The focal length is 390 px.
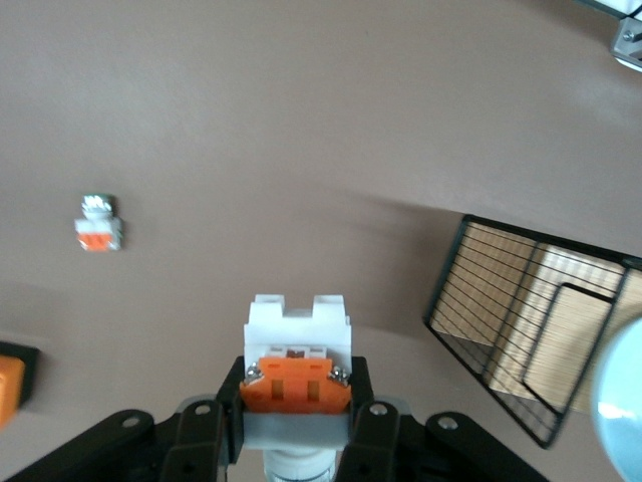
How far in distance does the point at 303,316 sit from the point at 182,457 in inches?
2.51

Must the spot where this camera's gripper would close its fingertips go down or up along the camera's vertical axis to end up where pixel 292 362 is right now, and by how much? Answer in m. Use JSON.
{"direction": "up", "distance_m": 0.023}

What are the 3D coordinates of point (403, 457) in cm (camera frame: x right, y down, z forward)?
(2.2, 5.8, 10.6)

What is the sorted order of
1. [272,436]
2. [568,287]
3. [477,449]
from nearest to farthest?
[477,449], [272,436], [568,287]

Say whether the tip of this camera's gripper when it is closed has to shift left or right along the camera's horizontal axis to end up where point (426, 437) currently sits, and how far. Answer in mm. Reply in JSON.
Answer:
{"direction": "right", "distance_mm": 39}

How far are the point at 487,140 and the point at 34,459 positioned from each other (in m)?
0.720

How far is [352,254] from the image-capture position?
0.499 metres

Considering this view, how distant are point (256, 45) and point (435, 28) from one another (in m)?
0.211

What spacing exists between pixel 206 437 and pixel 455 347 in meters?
0.458

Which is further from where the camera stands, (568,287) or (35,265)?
(35,265)

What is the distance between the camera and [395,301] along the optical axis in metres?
0.518

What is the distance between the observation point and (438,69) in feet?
1.524

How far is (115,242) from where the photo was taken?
0.450 m

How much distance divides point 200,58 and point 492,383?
0.464 metres

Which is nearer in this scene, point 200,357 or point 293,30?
point 293,30

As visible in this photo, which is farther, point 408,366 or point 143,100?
point 408,366

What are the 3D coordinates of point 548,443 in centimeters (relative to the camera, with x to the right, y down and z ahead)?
(16.9, 14.9, 29.0)

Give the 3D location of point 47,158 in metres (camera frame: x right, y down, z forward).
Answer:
(-0.317, -0.100, 0.441)

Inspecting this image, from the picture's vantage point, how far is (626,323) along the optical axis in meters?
0.351

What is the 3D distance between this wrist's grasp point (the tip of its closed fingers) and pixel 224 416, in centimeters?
5.3

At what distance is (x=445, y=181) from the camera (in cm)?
49.2

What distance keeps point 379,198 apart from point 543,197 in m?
0.220

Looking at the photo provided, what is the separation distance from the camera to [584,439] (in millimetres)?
595

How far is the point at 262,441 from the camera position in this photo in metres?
0.134

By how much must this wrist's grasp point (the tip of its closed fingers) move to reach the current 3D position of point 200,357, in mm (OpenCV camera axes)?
(-152, 85, 342)

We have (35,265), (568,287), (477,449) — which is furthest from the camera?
(35,265)

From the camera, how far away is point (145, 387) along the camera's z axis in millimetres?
507
